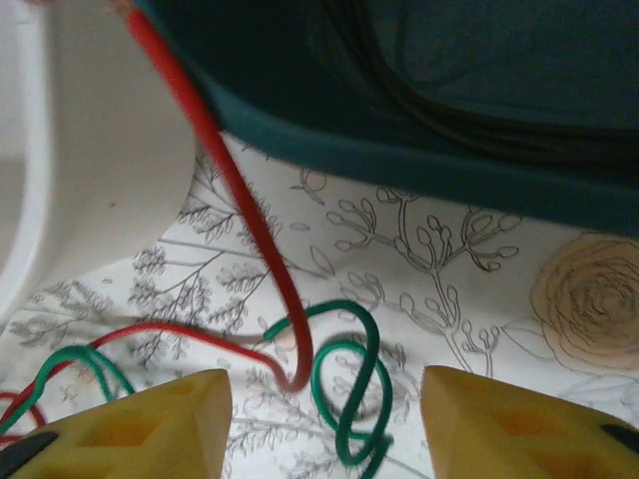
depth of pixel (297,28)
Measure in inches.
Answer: Its depth is about 4.1 in.
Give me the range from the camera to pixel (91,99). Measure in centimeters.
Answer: 7.8 cm from the camera.
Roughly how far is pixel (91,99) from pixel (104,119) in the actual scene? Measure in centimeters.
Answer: Around 0.5 cm.
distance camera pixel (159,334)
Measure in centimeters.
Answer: Around 15.0 cm.
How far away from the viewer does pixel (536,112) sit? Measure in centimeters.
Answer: It's about 10.0 cm away.
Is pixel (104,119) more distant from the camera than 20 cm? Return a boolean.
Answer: False
